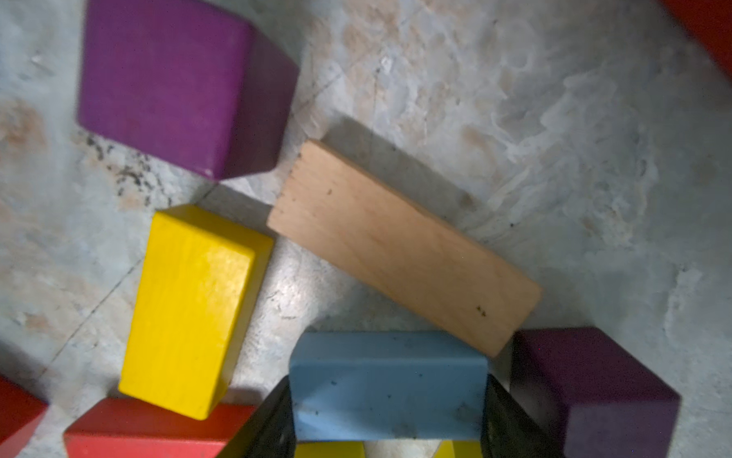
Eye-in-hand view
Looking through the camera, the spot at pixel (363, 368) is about 82 millimetres away.
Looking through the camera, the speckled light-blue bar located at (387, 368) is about 82 millimetres away.
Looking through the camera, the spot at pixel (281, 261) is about 94 millimetres away.
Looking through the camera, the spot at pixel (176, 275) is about 81 millimetres away.
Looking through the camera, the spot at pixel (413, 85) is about 79 millimetres away.
